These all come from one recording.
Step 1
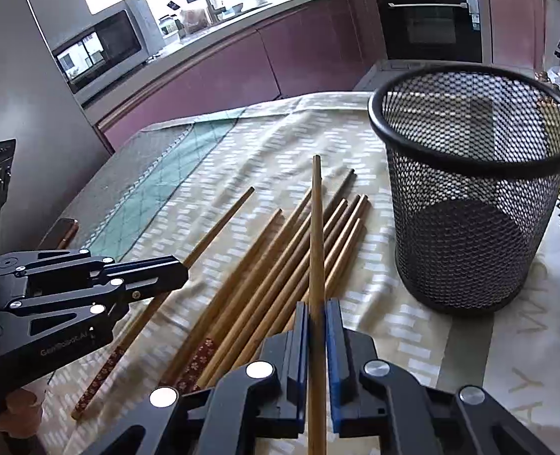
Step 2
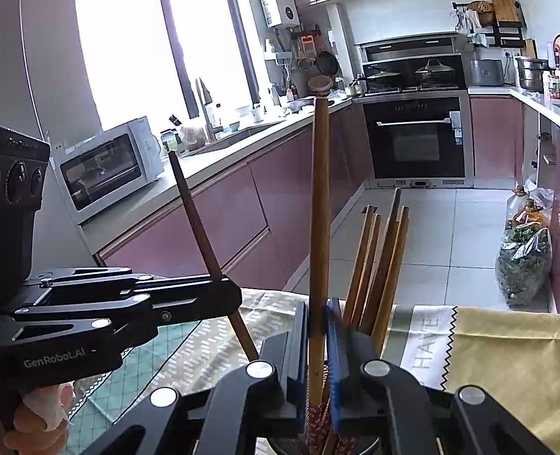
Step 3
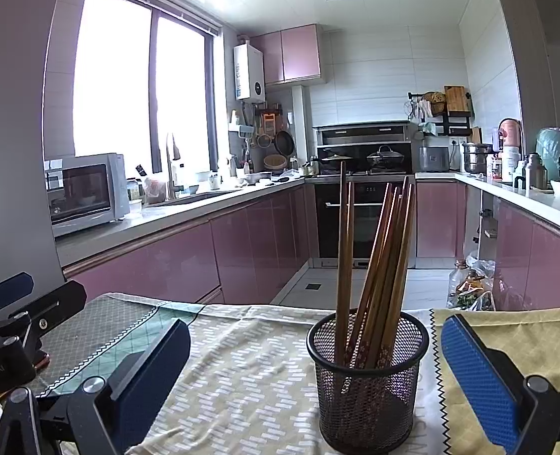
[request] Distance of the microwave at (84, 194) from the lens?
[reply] ~36.2 inches
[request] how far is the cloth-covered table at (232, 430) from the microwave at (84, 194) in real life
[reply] ~38.7 inches
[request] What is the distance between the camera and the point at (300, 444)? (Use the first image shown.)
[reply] ~4.7 inches
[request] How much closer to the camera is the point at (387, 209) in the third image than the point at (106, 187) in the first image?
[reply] 5.6 inches
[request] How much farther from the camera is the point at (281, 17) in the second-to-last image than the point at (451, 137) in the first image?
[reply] 79.7 inches
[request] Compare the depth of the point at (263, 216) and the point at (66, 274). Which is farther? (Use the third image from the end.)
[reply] the point at (263, 216)
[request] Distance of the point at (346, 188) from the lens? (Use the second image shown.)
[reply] ~89.3 inches
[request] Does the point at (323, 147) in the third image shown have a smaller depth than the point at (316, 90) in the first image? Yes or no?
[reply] no
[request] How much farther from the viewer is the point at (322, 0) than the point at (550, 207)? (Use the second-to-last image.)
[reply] ~44.2 inches
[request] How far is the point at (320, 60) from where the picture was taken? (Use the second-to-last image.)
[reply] ~102.4 inches
